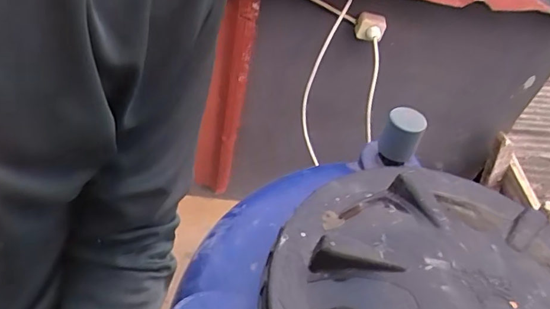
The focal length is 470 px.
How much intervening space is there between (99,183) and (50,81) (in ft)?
0.370

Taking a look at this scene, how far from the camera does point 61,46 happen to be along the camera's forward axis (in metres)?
0.214

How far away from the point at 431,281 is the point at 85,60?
40.8 cm

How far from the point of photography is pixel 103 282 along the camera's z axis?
1.218ft

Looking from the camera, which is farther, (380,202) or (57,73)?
(380,202)

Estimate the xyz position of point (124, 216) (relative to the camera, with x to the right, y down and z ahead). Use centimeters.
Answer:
(-11.1, 4.6, 34.8)

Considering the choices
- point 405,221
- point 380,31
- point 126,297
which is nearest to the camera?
point 126,297

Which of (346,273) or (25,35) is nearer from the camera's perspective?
(25,35)

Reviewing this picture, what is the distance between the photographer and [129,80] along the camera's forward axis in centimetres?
25.8

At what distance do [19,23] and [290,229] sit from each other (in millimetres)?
425

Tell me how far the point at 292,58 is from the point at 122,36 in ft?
3.437

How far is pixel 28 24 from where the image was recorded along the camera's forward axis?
20.0cm

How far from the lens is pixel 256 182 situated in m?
1.450

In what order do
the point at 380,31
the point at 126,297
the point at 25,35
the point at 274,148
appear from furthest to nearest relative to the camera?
the point at 274,148 → the point at 380,31 → the point at 126,297 → the point at 25,35

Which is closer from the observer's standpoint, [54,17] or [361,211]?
[54,17]

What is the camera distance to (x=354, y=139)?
1252 mm

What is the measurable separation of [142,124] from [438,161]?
150.4 centimetres

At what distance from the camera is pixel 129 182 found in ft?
1.065

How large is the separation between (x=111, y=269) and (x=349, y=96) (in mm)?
944

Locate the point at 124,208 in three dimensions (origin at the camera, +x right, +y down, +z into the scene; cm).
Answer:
(-10.9, 3.9, 34.0)

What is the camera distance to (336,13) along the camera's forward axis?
1.152 meters

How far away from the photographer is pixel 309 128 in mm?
1290

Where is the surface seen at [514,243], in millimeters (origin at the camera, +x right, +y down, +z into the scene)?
(272, 101, 545)
